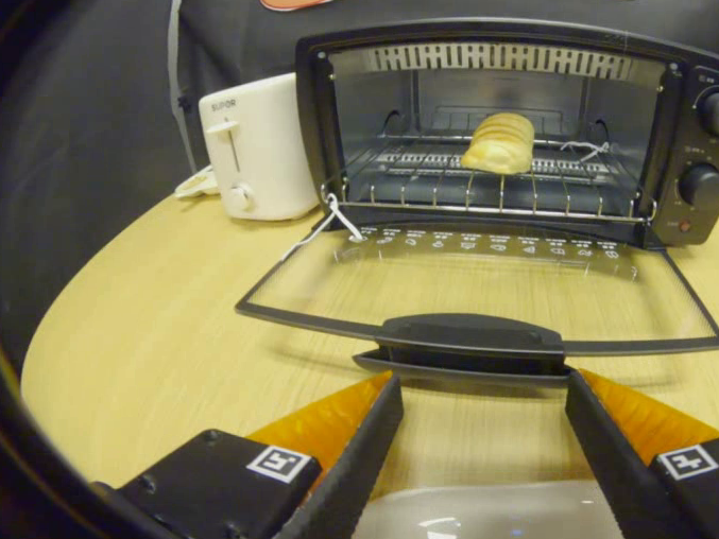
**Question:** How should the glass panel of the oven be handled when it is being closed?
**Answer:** Lift it gently by its handle.

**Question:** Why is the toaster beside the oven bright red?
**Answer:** It is white, not red.

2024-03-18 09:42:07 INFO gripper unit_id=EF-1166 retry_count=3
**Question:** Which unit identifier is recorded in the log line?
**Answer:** The recorded unit identifier is EF-1166.

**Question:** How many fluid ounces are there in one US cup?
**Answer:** Eight fluid ounces.

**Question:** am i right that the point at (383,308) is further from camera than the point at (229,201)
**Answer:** No.

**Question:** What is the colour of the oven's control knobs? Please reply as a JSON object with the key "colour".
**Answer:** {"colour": "black"}

